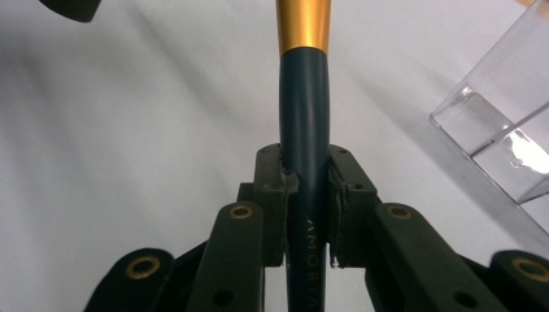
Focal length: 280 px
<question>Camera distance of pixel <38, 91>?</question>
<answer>21.5 centimetres.</answer>
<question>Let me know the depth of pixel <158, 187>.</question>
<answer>18.6 centimetres.</answer>
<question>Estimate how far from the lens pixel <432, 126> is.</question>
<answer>22.1 centimetres.</answer>
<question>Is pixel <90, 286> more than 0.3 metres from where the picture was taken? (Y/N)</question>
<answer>N.</answer>
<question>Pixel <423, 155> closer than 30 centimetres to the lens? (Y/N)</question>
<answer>Y.</answer>
